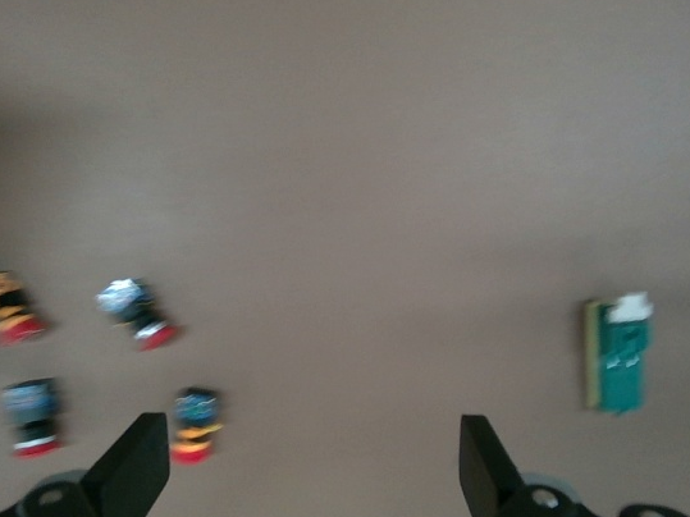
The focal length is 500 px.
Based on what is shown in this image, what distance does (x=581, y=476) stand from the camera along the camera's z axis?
58.4 centimetres

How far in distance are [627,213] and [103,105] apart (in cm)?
59.7

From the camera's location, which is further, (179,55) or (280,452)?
(280,452)

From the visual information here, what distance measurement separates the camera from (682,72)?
55.7cm

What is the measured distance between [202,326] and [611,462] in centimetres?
50.3

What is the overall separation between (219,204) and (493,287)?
32.0 centimetres

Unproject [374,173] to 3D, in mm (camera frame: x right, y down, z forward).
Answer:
(33, -94, 549)

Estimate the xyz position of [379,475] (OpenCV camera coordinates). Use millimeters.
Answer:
(40, 251, 573)

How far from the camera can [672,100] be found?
1.832 ft

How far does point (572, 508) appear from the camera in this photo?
10.2 centimetres

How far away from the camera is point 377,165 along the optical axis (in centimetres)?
54.8

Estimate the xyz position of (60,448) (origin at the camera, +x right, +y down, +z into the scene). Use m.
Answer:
(-0.320, 0.214, 0.555)

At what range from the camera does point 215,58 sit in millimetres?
533

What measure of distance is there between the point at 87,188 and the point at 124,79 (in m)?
0.124

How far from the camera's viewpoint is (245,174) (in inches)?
21.37

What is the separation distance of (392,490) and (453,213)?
1.076 feet

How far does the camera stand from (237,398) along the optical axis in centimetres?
55.9

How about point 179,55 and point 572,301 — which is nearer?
point 179,55

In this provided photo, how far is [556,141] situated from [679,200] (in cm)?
16.1

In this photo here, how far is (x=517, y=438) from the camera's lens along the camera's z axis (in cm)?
57.7

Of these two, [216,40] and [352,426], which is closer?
[216,40]
